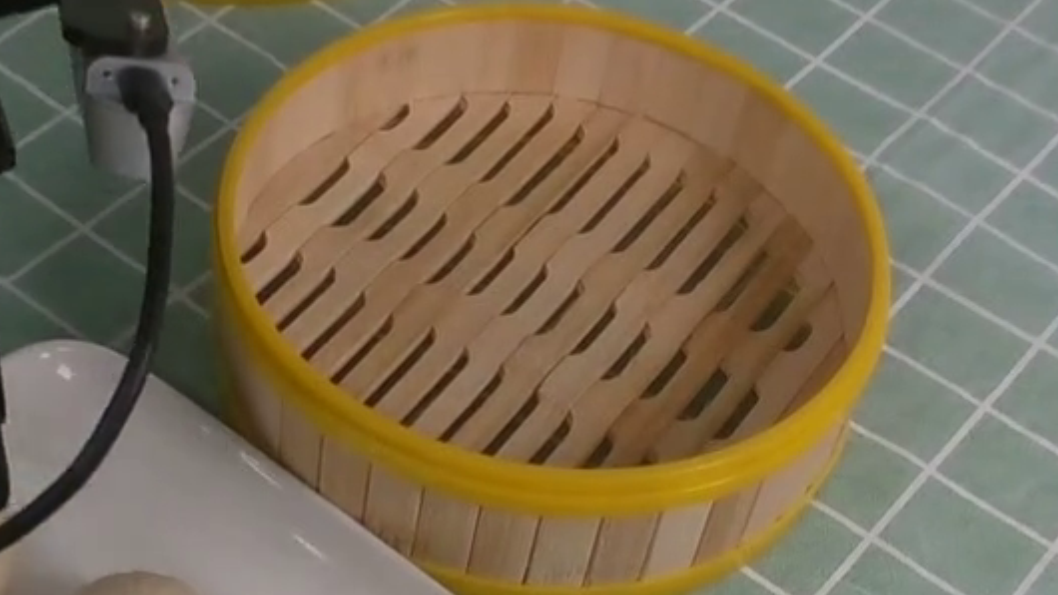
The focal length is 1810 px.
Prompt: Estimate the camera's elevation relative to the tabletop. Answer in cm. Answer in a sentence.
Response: The camera is at 47.5 centimeters.

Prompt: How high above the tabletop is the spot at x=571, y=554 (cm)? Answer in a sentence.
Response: It's 3.2 centimeters up.

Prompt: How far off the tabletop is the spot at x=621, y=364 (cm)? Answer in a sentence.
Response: It's 2.5 centimeters up.

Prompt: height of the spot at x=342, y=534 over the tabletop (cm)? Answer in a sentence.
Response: It's 2.0 centimeters up.

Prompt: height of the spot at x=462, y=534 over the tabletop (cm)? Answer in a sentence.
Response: It's 3.4 centimeters up.

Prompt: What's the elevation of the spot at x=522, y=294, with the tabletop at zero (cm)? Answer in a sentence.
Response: Its height is 2.6 centimeters.

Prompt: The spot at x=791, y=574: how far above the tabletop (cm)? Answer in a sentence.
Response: Its height is 0.0 centimeters.

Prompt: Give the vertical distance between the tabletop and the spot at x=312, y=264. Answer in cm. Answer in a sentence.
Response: It's 2.7 centimeters up.

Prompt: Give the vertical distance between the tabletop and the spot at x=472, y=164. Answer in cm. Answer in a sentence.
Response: Its height is 3.0 centimeters.

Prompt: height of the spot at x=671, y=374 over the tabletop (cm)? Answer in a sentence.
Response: It's 2.5 centimeters up.

